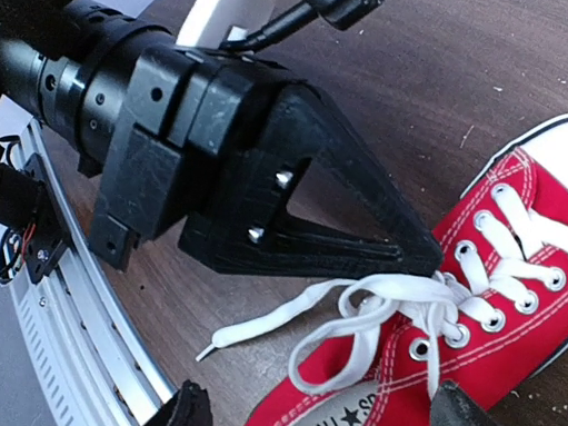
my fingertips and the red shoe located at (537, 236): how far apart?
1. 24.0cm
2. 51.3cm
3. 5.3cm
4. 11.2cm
4. 11.2cm

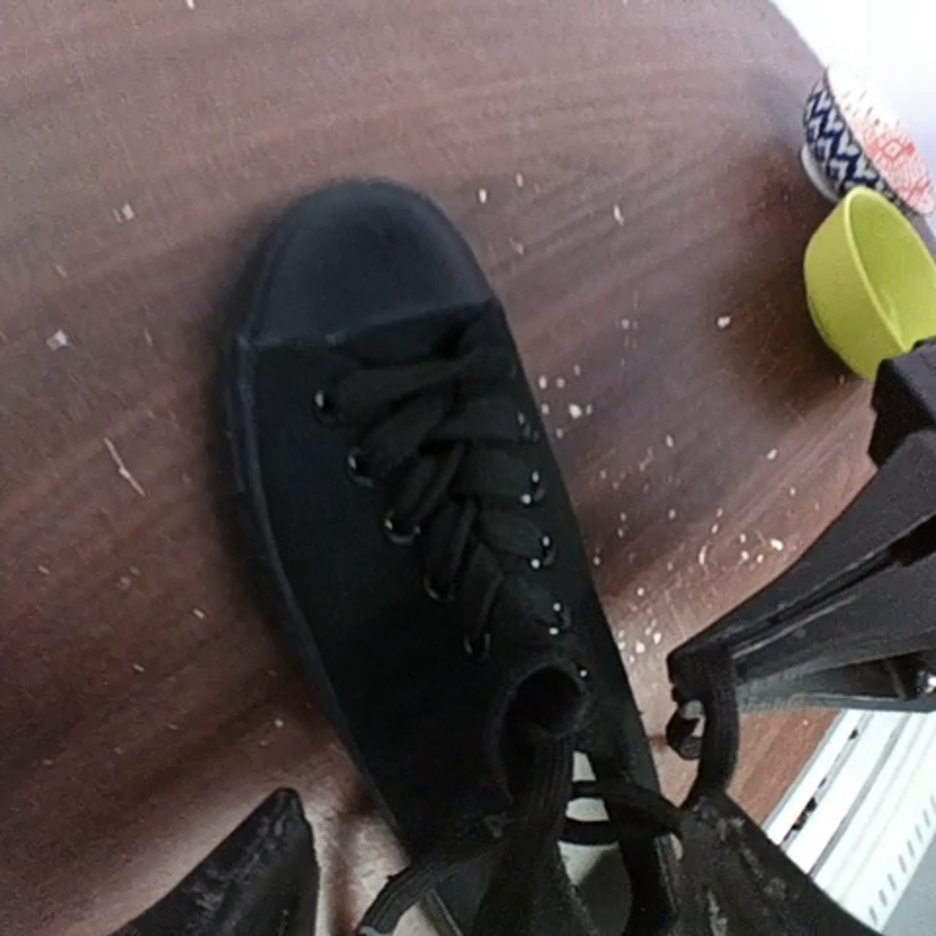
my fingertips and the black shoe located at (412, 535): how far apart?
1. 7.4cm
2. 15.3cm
1. 7.4cm

